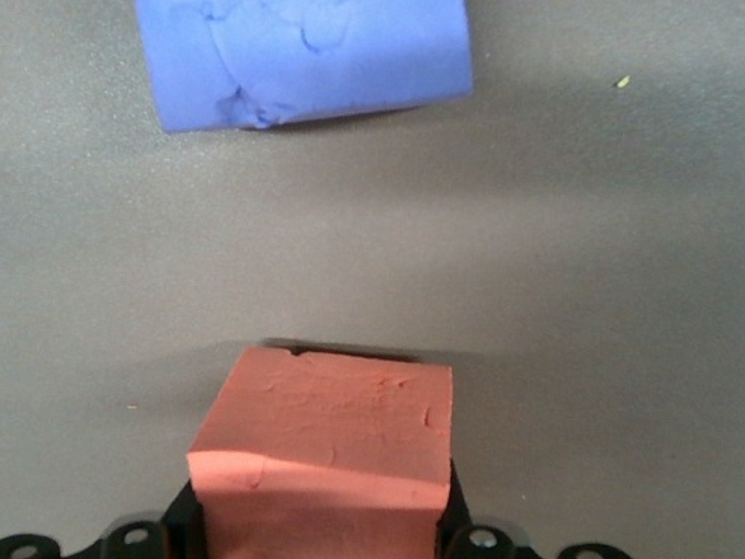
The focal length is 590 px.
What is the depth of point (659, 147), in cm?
17.0
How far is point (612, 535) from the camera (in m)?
0.207
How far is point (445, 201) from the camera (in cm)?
17.6
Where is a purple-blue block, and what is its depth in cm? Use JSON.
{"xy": [277, 18], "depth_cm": 10.7}
